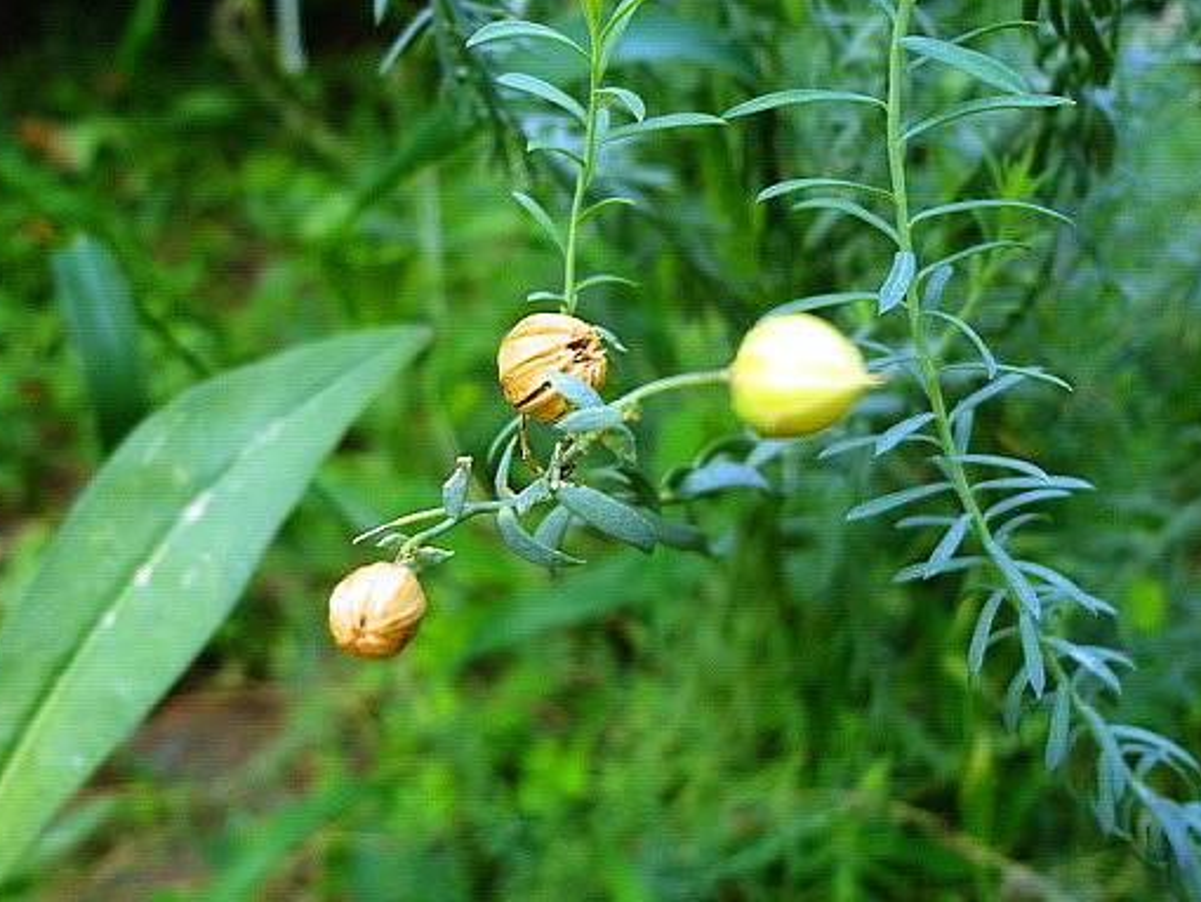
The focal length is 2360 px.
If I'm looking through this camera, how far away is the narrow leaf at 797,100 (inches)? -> It's about 6.3 inches away.
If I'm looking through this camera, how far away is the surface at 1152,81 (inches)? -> It's about 9.1 inches away.
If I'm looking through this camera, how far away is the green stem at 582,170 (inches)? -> It's about 6.4 inches away.
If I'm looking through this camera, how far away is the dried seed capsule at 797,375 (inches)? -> It's about 5.7 inches away.
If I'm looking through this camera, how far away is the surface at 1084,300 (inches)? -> It's about 9.4 inches away.
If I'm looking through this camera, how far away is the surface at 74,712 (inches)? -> It's about 9.4 inches away.
